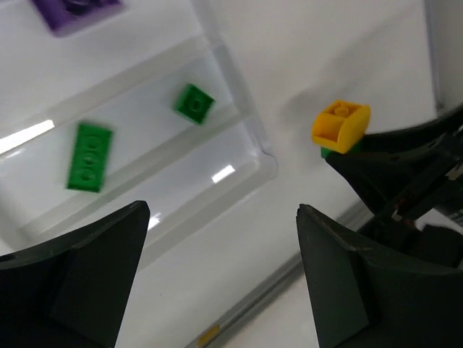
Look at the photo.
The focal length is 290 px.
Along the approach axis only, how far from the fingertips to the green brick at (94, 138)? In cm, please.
Still 11.6 cm.
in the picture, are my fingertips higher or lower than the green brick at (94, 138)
In the picture, the fingertips appear lower than the green brick at (94, 138).
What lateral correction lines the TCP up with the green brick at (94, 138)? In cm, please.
About 12.5 cm to the left.
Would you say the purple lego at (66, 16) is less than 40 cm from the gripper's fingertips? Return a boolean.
true
